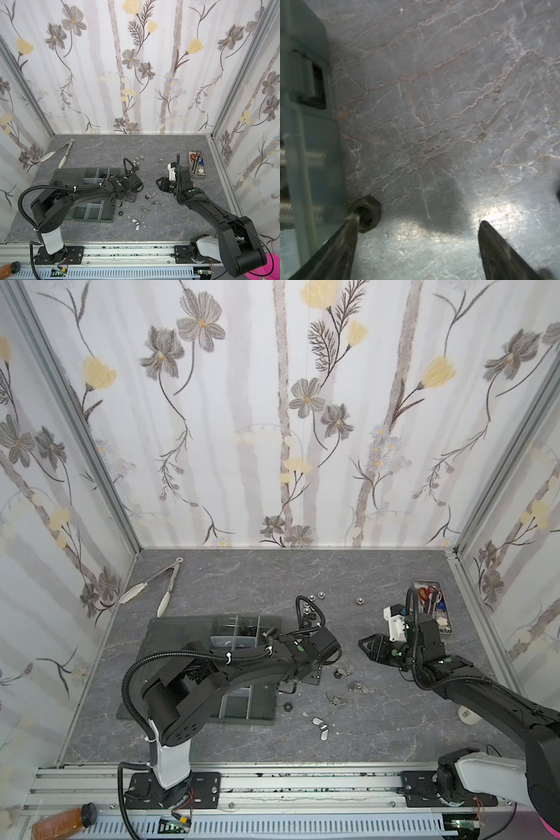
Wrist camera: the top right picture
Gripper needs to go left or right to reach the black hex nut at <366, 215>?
left
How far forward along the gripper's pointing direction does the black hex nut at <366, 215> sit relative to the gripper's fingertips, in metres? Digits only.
0.020
